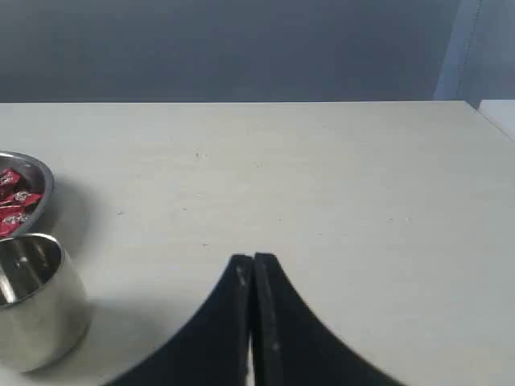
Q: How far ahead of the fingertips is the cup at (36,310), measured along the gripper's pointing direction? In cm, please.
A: 10.3 cm
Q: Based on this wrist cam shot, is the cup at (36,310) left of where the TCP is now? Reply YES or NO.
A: YES
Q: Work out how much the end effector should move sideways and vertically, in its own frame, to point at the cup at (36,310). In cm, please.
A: 13.4 cm left, 9.2 cm down
